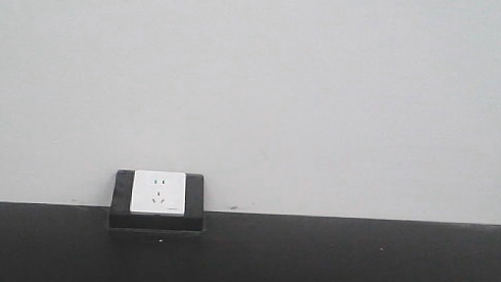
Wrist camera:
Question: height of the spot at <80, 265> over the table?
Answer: 0 millimetres.

